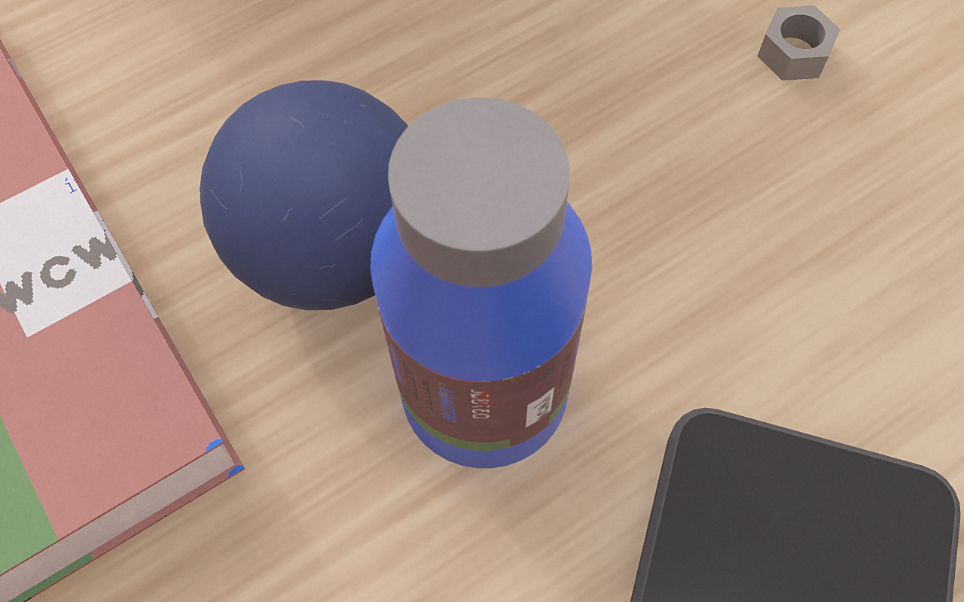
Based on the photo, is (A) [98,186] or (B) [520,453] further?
(A) [98,186]

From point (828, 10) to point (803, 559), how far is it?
0.173 meters

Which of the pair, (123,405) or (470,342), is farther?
(123,405)

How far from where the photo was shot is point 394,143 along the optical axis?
0.229 meters

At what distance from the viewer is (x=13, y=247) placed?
0.247m

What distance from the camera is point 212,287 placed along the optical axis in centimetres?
26.7

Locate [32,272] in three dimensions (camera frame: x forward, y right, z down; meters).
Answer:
(0.244, -0.111, -0.007)

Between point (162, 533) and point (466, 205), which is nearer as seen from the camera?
point (466, 205)

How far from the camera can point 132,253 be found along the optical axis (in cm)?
27.1

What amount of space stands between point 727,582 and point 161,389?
13.8 centimetres

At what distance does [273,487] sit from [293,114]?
0.091m

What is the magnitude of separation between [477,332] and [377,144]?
6.8cm

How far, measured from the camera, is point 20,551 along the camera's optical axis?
214 millimetres

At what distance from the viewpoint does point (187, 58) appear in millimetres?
301

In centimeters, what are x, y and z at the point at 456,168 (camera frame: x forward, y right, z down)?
(16.3, -0.4, -2.2)

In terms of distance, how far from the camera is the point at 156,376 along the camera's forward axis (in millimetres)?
232

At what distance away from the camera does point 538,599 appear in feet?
0.755
